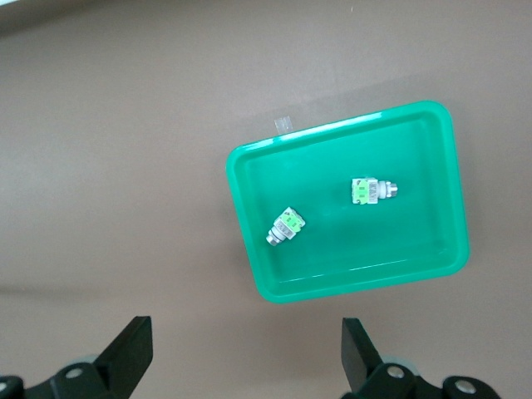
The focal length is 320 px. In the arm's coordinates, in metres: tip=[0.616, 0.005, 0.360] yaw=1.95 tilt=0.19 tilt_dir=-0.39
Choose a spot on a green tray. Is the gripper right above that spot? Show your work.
Green tray: at (405, 238)
Spot straight below the gripper: (291, 190)
Error right in the picture ≈ 0.183 m
Error up in the picture ≈ -0.078 m
Picture right, in the arm's axes = (cos(yaw), sin(yaw)) = (cos(1.95), sin(1.95)) = (-0.370, 0.929)
Picture up, in the arm's axes = (-sin(yaw), cos(yaw)) = (-0.929, -0.370)
Move = error right · picture right + error up · picture up = 0.183 · (-0.370, 0.929) + (-0.078) · (-0.929, -0.370) = (0.005, 0.199) m
Goal = tip + move = (0.616, 0.005) + (0.005, 0.199) = (0.621, 0.204) m
Length of the move = √(0.005² + 0.199²) = 0.199 m
Lined up (within 0.02 m)? 0.199 ≥ 0.02, so no
